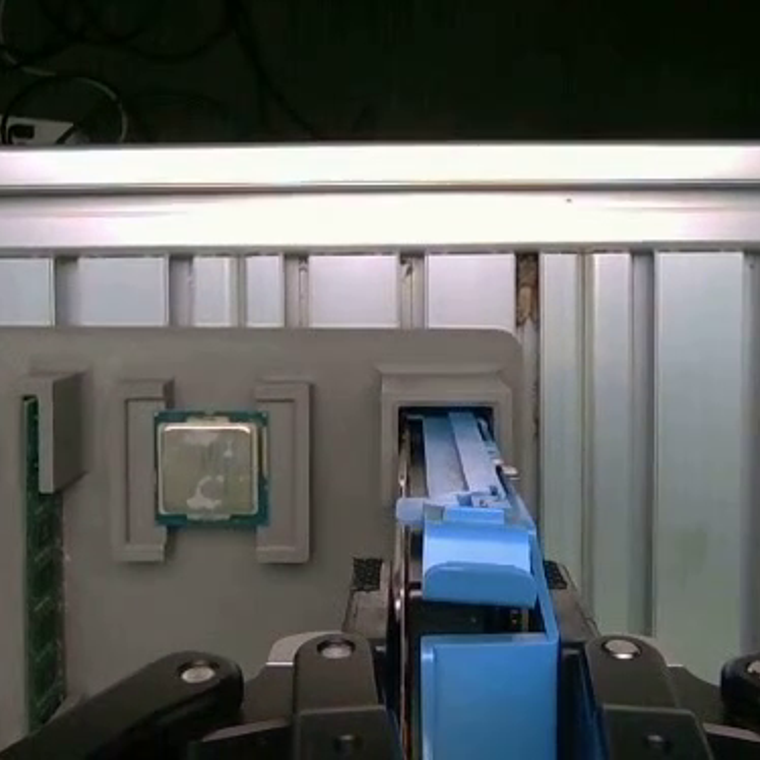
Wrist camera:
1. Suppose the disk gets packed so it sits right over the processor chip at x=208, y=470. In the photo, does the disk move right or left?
left
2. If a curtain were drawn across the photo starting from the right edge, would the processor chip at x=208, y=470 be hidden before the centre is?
no
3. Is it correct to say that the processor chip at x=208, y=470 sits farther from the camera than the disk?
yes
